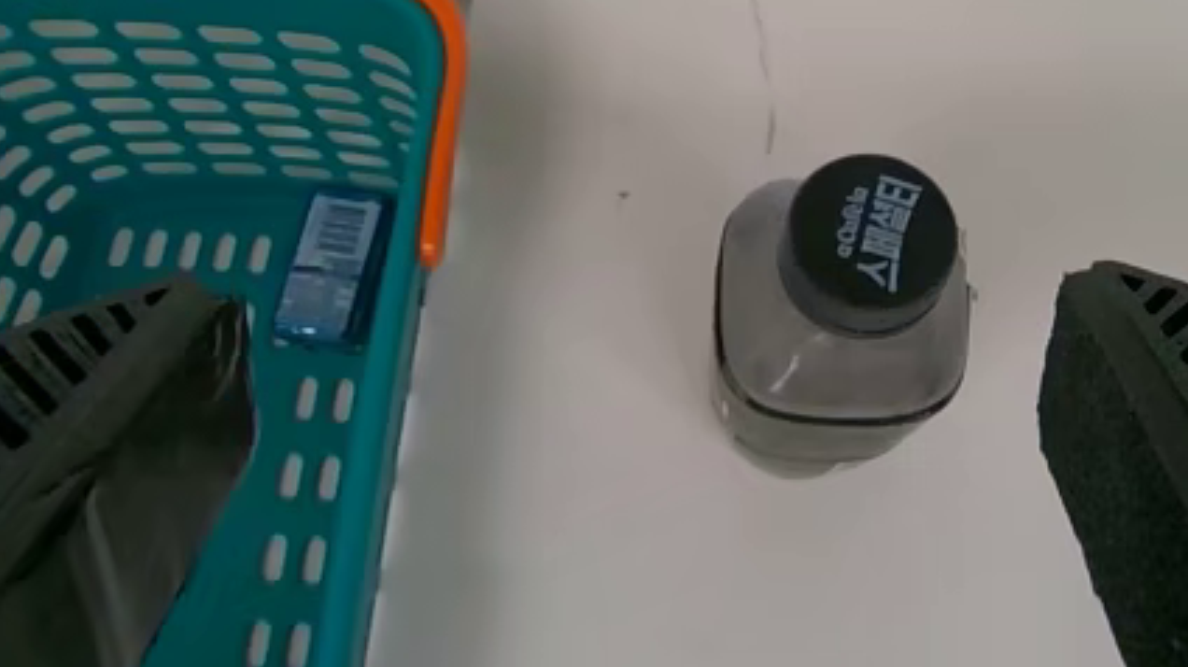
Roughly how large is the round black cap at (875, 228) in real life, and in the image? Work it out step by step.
Real size ≈ 4.1 cm
Edge pixels: (826, 327), (907, 164)
Size in the image = √((907 − 826)² + (327 − 164)²) = 182 px
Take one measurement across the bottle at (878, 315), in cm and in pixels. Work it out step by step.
Real size ≈ 6.2 cm
Edge pixels: (715, 315), (968, 315)
Size in the image = 968 − 715 = 253 px
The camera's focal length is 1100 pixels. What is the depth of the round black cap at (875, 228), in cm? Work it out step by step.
Depth = focal length × real size / size in the image = 1100 × 4.1 / 182 = 24.8 cm
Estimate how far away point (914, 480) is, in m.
0.389
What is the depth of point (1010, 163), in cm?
43.9
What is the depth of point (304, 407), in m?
0.529
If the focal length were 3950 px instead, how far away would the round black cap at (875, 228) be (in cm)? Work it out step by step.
Depth = focal length × real size / size in the image = 3950 × 4.1 / 182 = 89.0 cm
